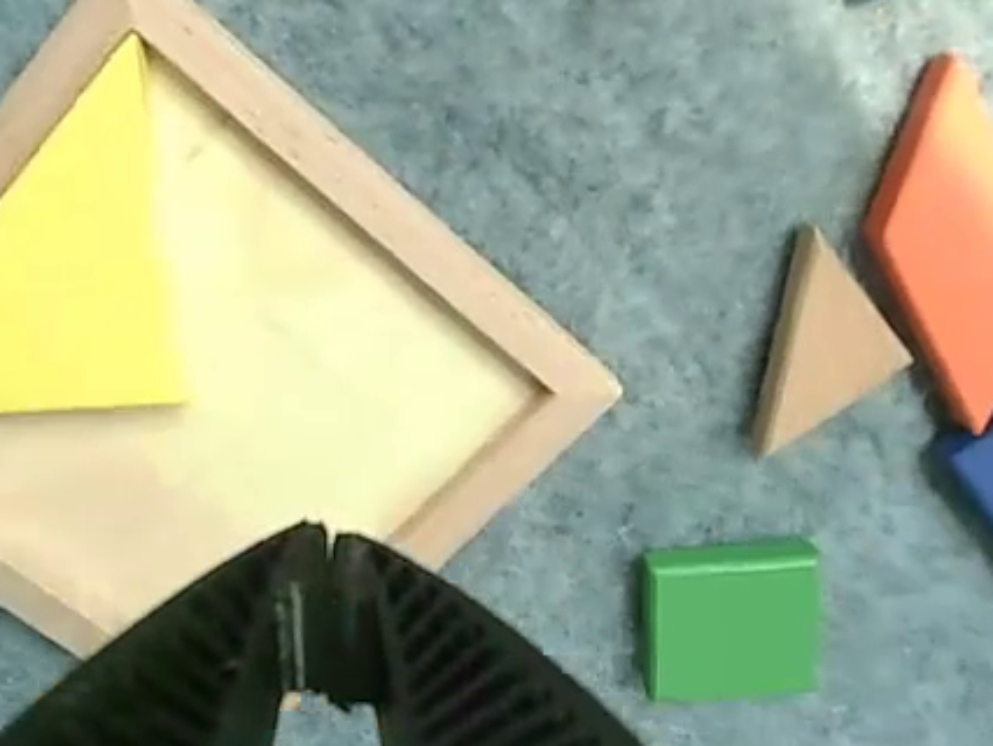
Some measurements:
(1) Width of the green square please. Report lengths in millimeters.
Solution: ~36 mm
